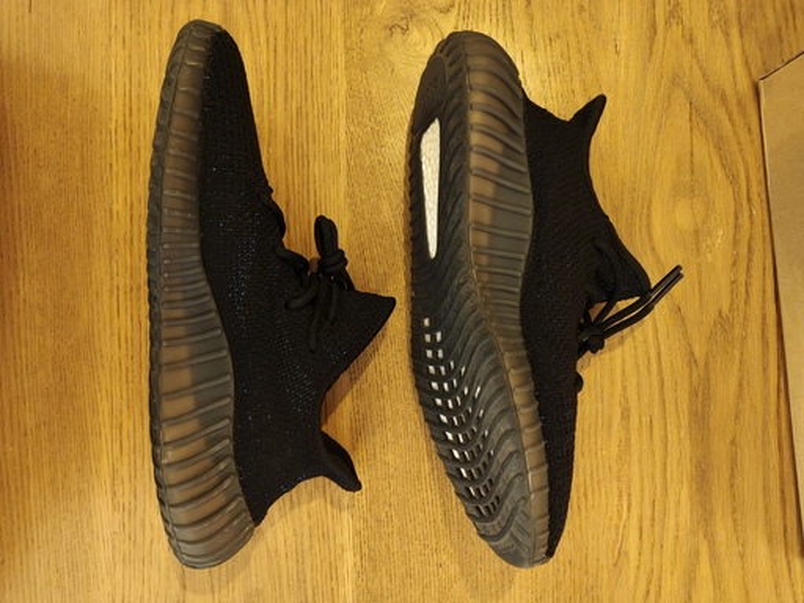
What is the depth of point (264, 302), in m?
0.26
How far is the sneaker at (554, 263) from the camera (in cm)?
31.8
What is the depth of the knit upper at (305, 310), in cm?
32.1
